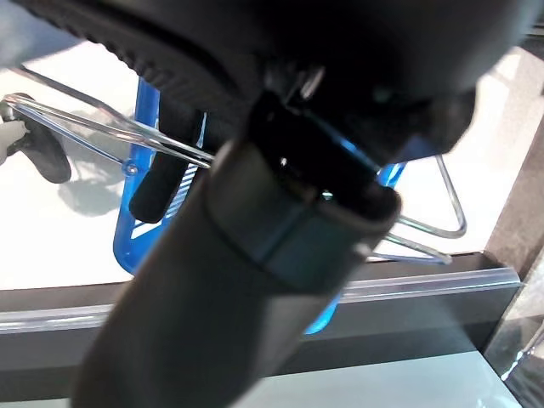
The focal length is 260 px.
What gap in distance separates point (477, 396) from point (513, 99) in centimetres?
73.6

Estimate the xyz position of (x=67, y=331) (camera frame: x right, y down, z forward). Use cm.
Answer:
(-46.4, 26.8, 55.1)

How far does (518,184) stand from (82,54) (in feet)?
3.124

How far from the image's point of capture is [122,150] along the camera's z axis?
1.620 ft

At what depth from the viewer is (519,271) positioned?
2.016 feet

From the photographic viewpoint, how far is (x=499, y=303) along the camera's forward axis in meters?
0.639

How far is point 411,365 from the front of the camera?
0.715 metres

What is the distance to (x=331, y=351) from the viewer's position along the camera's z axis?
67.3cm

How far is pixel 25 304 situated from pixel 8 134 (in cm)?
41.1

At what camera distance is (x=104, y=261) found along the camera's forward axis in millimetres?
610

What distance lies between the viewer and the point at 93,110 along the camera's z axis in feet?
1.491

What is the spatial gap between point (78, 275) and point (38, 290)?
0.384 ft

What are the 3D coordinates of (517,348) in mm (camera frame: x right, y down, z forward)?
(744, 417, 745)

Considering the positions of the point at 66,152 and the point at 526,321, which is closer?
the point at 66,152

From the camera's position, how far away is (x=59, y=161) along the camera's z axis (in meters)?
0.489
